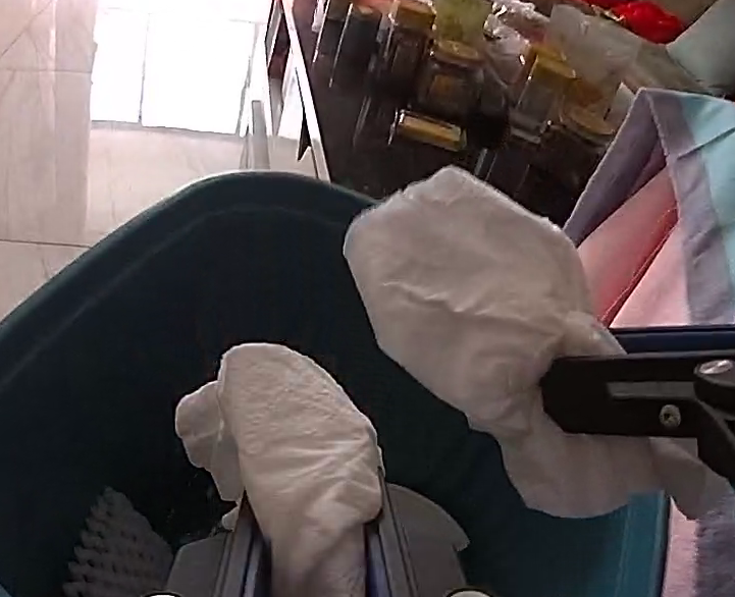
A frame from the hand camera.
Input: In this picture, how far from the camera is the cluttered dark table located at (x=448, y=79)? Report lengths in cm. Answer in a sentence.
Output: From the lens, the cluttered dark table located at (x=448, y=79) is about 93.0 cm away.
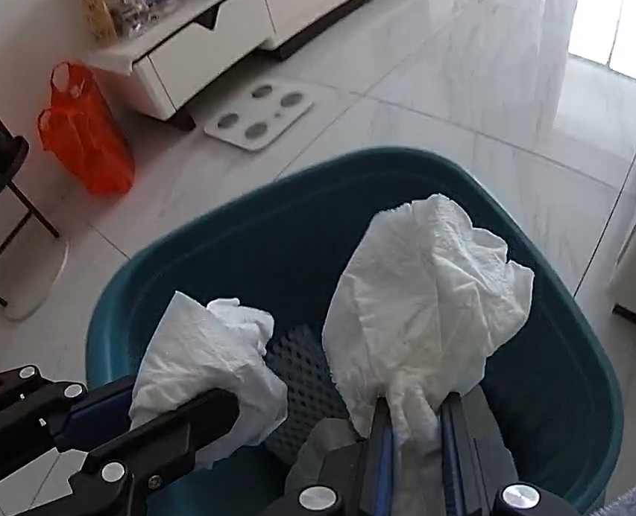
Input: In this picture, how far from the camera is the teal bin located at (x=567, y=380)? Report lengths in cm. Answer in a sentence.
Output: From the lens, the teal bin located at (x=567, y=380) is about 15.9 cm away.
